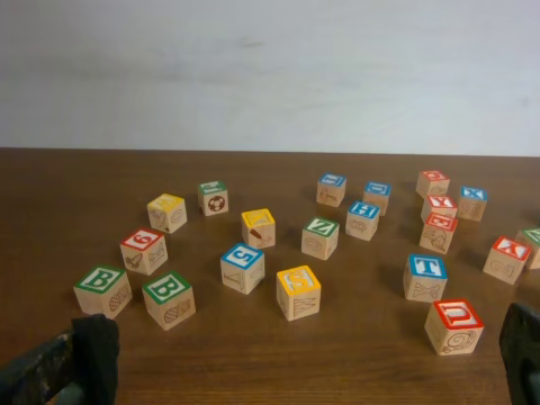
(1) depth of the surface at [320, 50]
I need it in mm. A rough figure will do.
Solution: Roughly 539mm from the viewpoint.
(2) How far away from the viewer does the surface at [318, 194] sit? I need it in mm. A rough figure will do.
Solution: Close to 477mm.
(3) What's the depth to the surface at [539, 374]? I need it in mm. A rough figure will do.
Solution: 72mm.
